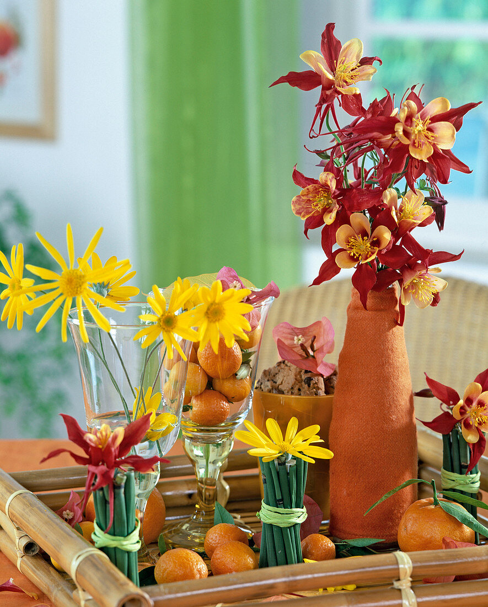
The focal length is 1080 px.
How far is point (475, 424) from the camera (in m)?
0.839
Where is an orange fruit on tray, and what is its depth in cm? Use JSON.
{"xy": [430, 527], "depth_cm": 79.5}
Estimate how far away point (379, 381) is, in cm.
84.7
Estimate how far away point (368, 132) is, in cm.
77.8
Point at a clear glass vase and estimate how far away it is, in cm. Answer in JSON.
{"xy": [128, 388], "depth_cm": 79.2}
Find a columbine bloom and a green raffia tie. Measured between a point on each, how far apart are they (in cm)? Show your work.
Columbine bloom: at (107, 453), depth ≈ 70.3 cm
Green raffia tie: at (280, 515), depth ≈ 76.7 cm
Difference across the image ≈ 12.7 cm
Depth difference = 76.7 − 70.3 = 6.4 cm
Distance = √(difference across the image² + depth difference²) = √(12.7² + 6.4²) = 14.2 cm
